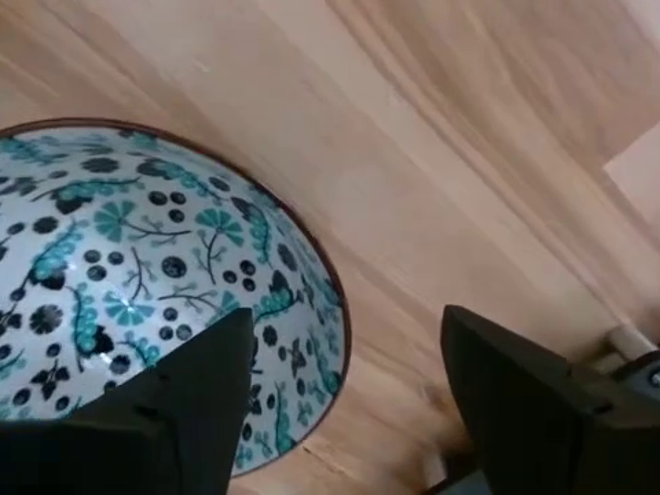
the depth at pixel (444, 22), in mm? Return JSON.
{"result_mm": 139}
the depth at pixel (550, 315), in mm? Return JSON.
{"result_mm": 191}
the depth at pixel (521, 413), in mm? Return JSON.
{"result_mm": 73}
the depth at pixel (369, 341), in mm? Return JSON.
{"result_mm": 191}
